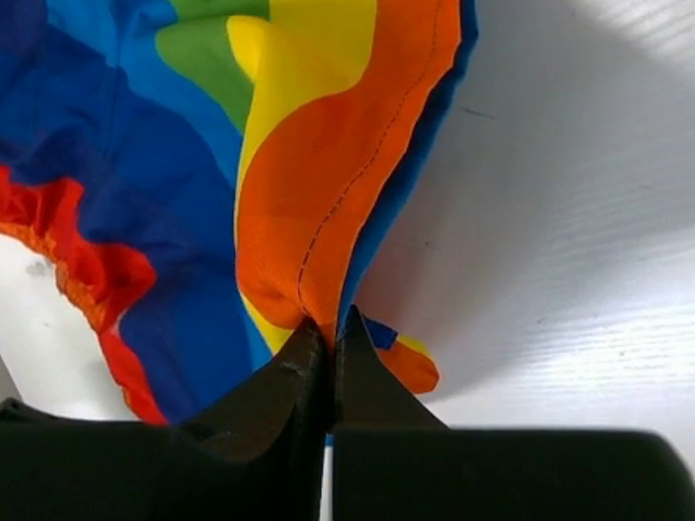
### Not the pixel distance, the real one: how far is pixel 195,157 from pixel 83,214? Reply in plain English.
Close to 0.128 metres.

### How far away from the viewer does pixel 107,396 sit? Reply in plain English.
0.614 metres or so.

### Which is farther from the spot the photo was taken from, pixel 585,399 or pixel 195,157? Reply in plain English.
Farther: pixel 195,157

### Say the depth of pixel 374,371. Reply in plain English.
Somewhere near 0.101 metres.

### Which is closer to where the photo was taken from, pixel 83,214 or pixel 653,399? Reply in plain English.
Looks like pixel 653,399.

